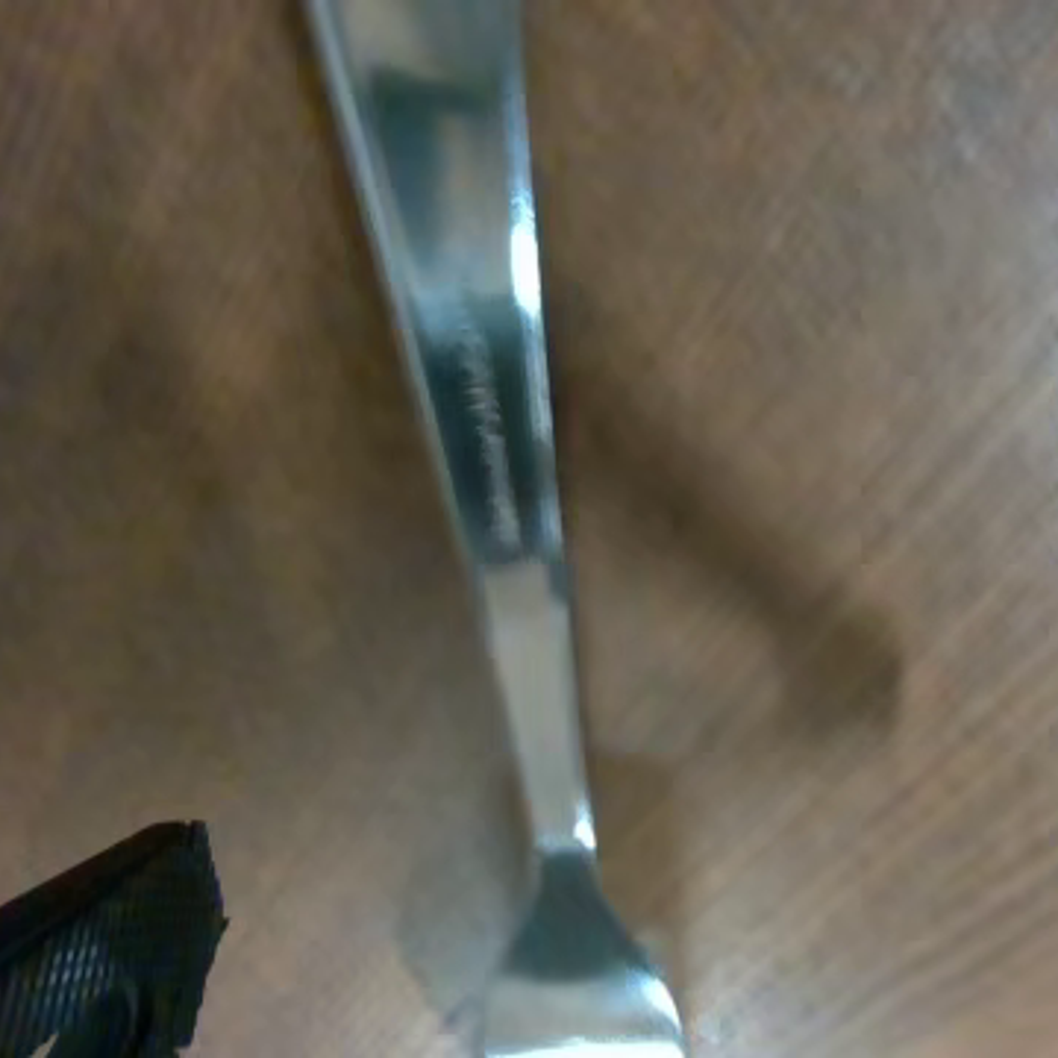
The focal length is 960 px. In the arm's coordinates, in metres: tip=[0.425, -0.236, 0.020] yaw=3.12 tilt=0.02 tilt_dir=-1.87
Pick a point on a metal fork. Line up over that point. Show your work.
Metal fork: at (421, 57)
Going straight down, the gripper lands at: (663, 719)
Gap right in the picture: about -0.023 m
Gap up in the picture: about 0.075 m
Picture right, in the arm's axes = (cos(yaw), sin(yaw)) = (cos(3.12), sin(3.12)) = (-1.000, 0.022)
Picture up, in the arm's axes = (-sin(yaw), cos(yaw)) = (-0.022, -1.000)
Move = gap right * picture right + gap up * picture up = -0.023 * (-1.000, 0.022) + 0.075 * (-0.022, -1.000) = (0.021, -0.076) m
New position = tip + move = (0.425, -0.236) + (0.021, -0.076) = (0.446, -0.312) m
Distance to move = sqrt(0.021^2 + (-0.076)^2) = 0.079 m
Lined up before moving (within 0.02 m)? 0.079 >= 0.02, so no
